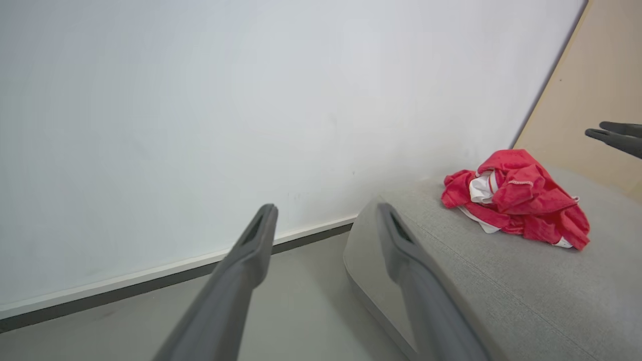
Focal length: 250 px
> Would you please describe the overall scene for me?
A crumpled red cloth with white parts rests on a rounded grey surface that looks like a padded seat. Behind it are a plain white wall and a light wood-coloured panel, with a grey floor on the left. Dark gripper fingers reach in from the bottom, and another dark pronged tip is at the right edge.
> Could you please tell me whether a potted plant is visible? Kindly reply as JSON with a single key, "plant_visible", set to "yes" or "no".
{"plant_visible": "no"}
> How far into the scene is the clothing near (516, 200), counting from the camera? Give it in inches. No need to be exact. Spell it out.
sixteen inches
> what is distance of the spot at (354, 343) to the camera
Give it in inches. No need to be exact. Spell it out.
twenty-three inches
> What's the camera depth reading for the seat near (526, 291)? Give it in inches. No need to be exact. Spell it out.
fourteen inches
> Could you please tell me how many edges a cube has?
A cube has 12 edges.
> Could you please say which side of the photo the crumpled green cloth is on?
Right side, but it's red, not green.
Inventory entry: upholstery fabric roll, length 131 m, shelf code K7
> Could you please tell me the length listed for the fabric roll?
The listed length of the fabric roll is 131 m.
